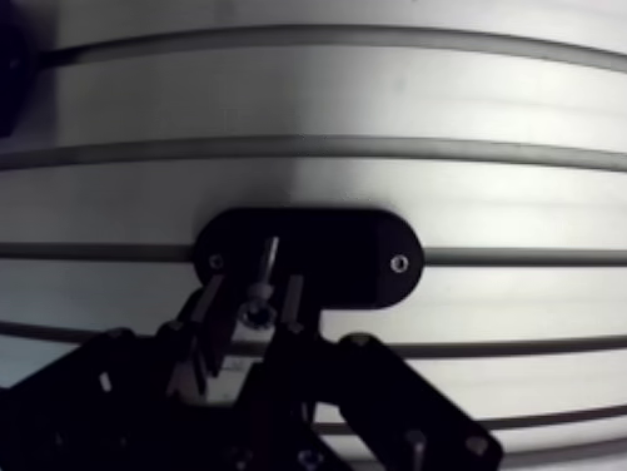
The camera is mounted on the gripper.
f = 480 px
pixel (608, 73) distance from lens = 19 cm
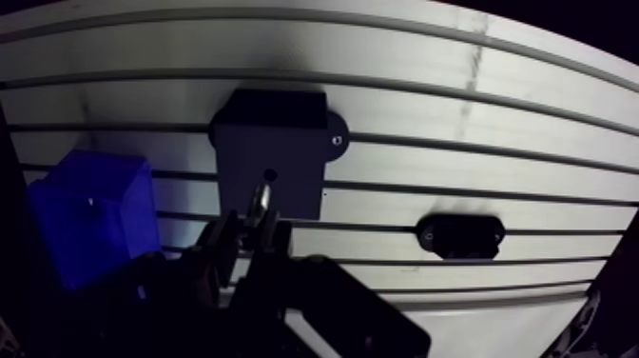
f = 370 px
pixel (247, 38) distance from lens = 26 cm
